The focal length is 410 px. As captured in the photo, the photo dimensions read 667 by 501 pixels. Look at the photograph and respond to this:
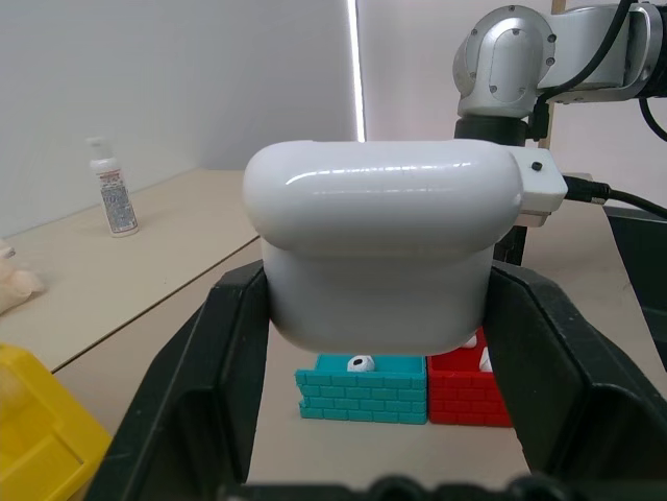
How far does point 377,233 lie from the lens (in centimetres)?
7.5

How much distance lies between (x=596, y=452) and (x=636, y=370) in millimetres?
14

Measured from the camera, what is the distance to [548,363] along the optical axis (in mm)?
66

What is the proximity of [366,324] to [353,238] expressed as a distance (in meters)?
0.03

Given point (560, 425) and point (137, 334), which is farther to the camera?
point (137, 334)

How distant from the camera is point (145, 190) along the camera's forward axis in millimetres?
784

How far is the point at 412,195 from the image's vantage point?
0.07m

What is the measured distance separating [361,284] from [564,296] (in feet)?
0.12

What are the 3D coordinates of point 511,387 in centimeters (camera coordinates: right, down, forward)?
(3.5, 2.6, 7.9)

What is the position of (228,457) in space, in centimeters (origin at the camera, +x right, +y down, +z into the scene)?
(-1.7, 3.3, 6.7)

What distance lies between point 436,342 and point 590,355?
35 millimetres

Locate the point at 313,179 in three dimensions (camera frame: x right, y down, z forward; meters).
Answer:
(-0.003, -0.013, 0.073)

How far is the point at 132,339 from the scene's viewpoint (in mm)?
322

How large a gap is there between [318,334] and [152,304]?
0.32 meters

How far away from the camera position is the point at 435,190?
0.236 ft

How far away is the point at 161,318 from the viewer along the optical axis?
347mm

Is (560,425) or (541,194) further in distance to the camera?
(541,194)

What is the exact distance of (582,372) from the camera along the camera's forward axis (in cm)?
6.0

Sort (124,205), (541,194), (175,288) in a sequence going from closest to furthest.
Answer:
(541,194) < (175,288) < (124,205)

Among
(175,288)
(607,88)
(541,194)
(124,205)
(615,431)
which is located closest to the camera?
(615,431)

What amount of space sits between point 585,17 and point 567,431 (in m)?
0.29

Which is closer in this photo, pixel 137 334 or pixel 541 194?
pixel 541 194

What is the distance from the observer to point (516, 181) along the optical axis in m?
0.07
